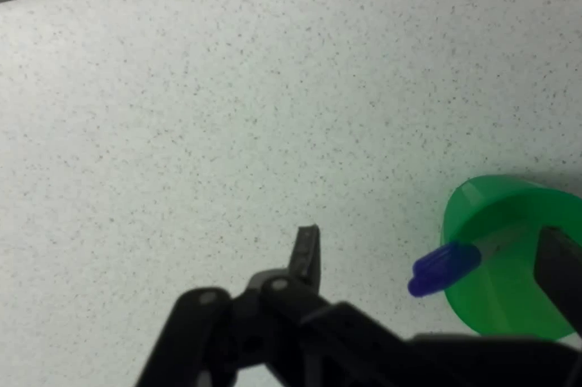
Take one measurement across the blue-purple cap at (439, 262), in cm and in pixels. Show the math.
True size: about 1.5 cm
Edge pixels: (432, 251), (452, 284)
Apparent size = sqrt((452 - 432)^2 + (284 - 251)^2) = 39 px
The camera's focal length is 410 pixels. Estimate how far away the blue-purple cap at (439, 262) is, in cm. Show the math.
Distance = focal length * true size / apparent size = 410 * 1.5 / 39 = 15.8 cm
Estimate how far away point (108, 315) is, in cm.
30.7
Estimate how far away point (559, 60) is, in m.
0.233
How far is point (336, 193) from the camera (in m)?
0.266
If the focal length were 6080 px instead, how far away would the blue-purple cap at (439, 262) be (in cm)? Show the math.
Distance = focal length * true size / apparent size = 6080 * 1.5 / 39 = 233.8 cm
